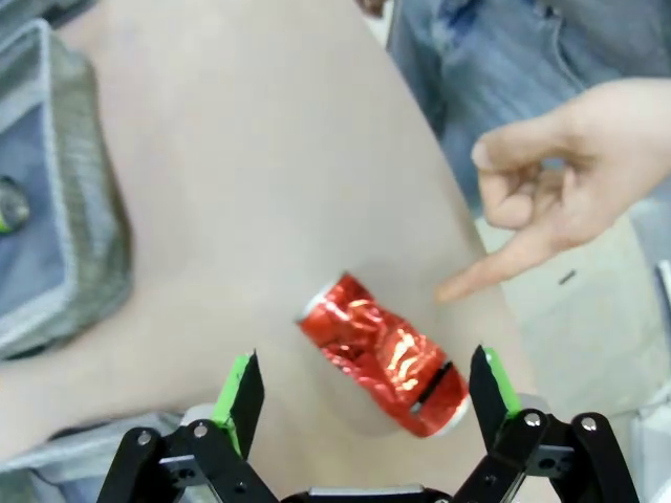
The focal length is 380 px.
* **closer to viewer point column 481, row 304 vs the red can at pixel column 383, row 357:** the red can at pixel column 383, row 357
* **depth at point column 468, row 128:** 409 millimeters
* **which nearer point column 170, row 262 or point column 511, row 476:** point column 511, row 476
